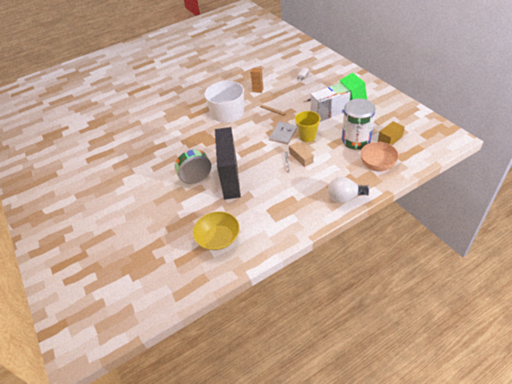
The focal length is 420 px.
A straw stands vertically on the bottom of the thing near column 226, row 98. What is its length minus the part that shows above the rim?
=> 6.3 centimetres
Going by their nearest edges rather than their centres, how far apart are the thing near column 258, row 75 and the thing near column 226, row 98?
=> 6.3 centimetres
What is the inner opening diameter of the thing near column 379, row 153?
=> 8.6 centimetres
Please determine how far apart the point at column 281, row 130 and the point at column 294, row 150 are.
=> 11.9 centimetres
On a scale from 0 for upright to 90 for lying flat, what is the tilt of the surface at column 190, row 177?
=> 0 deg
